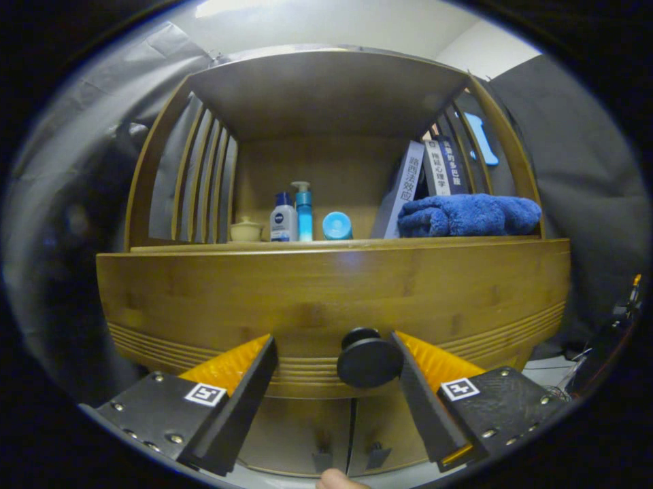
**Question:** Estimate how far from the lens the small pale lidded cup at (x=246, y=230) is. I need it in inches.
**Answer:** 17 in.

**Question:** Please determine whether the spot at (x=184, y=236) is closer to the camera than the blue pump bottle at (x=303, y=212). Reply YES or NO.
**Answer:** YES.

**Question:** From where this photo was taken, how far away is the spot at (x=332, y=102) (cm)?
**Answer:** 44 cm.

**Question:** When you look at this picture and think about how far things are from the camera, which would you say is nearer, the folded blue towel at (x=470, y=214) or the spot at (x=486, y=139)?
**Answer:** The folded blue towel at (x=470, y=214).

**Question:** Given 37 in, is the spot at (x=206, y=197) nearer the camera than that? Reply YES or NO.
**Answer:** YES.

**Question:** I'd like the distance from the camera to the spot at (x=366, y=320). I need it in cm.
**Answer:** 15 cm.

